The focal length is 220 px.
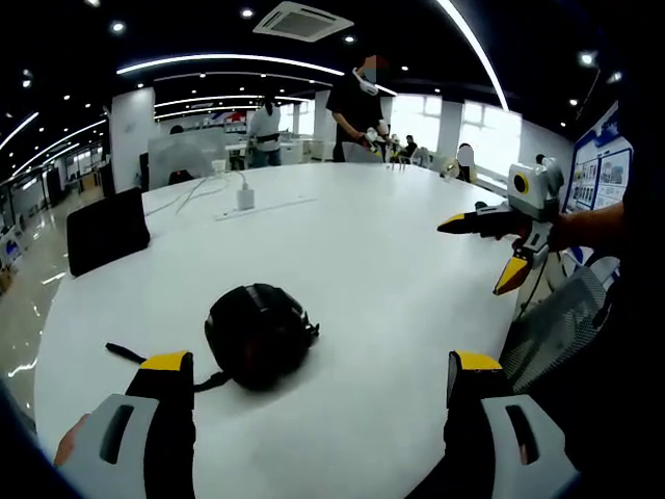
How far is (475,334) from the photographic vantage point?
24.1cm

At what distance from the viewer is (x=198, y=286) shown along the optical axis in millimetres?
292

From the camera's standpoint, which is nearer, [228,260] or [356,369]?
[356,369]

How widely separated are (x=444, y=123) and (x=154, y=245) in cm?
589.0

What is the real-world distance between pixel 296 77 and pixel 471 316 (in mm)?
5954

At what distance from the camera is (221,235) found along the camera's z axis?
0.430 meters

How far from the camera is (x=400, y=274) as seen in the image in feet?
1.159

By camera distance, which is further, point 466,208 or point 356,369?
point 466,208

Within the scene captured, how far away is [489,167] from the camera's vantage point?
3628 mm

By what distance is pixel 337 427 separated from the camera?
0.152 metres

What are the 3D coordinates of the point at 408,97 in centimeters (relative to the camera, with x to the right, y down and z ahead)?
(224.7, -423.8, 451.0)

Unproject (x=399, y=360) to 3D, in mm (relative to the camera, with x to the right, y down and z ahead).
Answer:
(83, 119, 216)

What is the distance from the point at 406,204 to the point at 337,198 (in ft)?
0.814

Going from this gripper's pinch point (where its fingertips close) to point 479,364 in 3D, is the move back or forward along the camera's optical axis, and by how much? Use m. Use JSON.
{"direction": "back", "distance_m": 0.040}

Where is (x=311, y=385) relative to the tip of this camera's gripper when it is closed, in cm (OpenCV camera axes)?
(-1.8, 7.0, 7.3)

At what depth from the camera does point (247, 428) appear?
14.1 cm

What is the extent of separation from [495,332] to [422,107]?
610.0cm

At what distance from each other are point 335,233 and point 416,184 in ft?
2.721

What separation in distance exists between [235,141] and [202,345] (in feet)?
14.403

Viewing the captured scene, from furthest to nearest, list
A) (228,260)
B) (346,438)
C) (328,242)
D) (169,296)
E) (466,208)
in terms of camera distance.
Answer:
(466,208)
(328,242)
(228,260)
(169,296)
(346,438)

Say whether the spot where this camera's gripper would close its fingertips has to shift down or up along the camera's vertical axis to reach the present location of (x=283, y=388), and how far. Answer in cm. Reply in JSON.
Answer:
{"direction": "down", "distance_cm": 7.2}

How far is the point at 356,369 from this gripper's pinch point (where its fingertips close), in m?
0.114

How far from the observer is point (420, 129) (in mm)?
4647

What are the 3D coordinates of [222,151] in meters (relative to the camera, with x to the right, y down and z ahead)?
(-0.561, -0.562, 1.013)

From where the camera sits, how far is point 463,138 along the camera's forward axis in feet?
12.890

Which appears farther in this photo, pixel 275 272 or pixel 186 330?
pixel 275 272

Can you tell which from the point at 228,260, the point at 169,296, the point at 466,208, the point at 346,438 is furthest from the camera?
the point at 466,208
